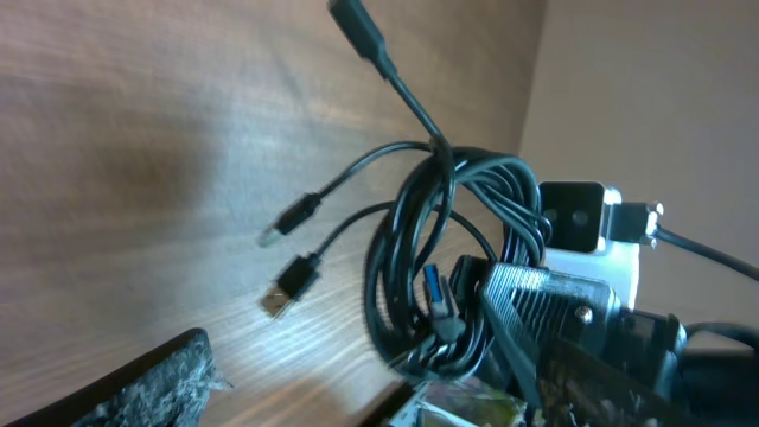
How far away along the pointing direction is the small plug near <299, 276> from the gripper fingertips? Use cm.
6.7
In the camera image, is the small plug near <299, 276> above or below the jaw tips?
above
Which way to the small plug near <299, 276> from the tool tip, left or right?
left
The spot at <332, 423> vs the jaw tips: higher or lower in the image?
lower
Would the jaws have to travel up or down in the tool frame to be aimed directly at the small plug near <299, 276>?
down
